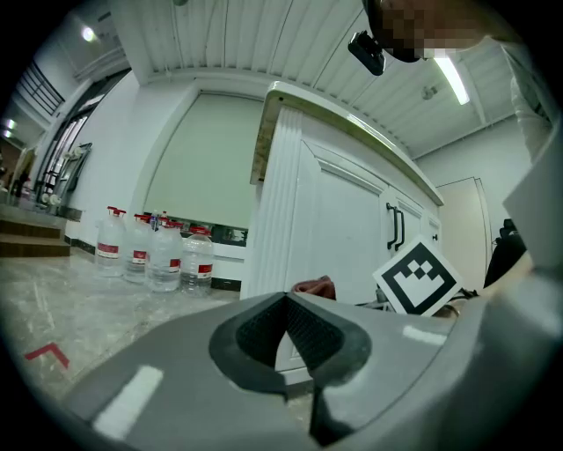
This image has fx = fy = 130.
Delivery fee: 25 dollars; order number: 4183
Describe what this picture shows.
A wide-angle view from a gripper low in a white room shows a white cabinet with dark handles, several clear bottles with red caps on the floor, and a person leaning in at the upper right.
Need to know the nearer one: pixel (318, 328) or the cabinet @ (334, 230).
Pixel (318, 328) is in front.
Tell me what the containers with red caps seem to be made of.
Clear plastic
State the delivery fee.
25 dollars
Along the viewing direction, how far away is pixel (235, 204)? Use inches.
Approximately 53.1 inches.
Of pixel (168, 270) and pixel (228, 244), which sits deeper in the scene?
The more distant is pixel (228, 244).
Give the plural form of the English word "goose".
Geese
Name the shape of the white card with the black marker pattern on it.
Square
